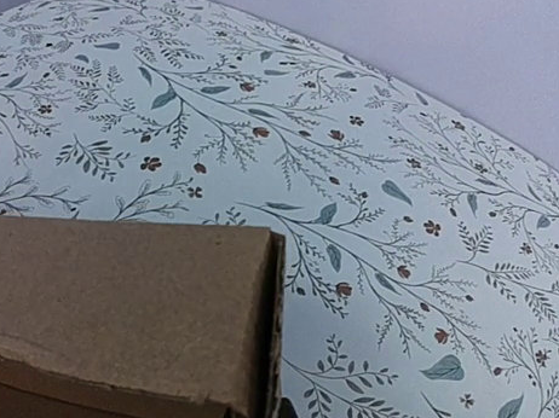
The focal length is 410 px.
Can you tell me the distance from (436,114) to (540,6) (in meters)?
0.185

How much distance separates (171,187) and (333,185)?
0.131m

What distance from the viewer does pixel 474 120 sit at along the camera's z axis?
48.2 centimetres

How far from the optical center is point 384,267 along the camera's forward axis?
0.962 feet

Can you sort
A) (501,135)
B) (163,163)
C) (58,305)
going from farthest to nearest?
(501,135), (163,163), (58,305)

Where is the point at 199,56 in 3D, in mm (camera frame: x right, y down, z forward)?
(-90, -173, 438)

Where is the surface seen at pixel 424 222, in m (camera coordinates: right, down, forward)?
(0.122, 0.012, 0.334)

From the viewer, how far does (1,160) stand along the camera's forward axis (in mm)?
280

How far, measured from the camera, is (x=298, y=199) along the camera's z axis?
320 millimetres

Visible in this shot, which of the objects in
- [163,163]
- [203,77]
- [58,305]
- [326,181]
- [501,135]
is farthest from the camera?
[501,135]

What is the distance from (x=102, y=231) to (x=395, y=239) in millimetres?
260

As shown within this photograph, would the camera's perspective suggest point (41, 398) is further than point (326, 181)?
No

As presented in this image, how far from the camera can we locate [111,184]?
0.950 feet

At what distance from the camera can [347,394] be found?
224mm

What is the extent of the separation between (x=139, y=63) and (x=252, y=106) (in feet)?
0.449

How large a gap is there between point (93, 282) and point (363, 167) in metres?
0.316

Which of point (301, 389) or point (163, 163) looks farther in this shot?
point (163, 163)

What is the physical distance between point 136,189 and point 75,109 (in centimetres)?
12.0

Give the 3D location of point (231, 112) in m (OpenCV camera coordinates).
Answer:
(-0.044, -0.090, 0.376)

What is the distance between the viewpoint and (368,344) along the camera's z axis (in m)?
0.249

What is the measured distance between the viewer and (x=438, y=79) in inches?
19.04

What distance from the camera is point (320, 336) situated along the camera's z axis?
0.246 m

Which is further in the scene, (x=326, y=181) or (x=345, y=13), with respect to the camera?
(x=345, y=13)
